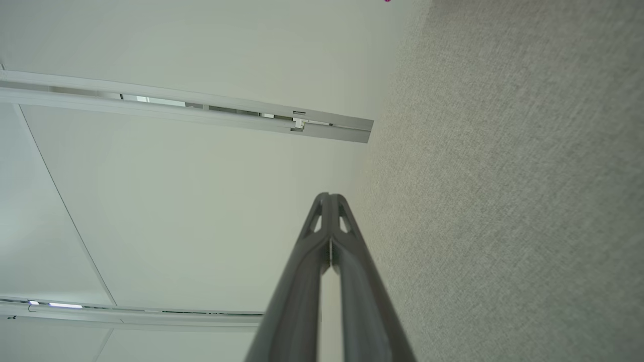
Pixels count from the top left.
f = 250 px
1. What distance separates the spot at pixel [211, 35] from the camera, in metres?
About 0.467 metres.
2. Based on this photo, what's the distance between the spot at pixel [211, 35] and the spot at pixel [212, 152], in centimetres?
About 24.7 centimetres.
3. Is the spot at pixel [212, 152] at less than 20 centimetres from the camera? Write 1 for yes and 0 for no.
0
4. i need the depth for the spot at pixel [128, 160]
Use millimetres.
About 576 millimetres.
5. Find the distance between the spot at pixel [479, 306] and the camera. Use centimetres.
About 16.0 centimetres.
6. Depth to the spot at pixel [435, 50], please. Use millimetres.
About 237 millimetres.
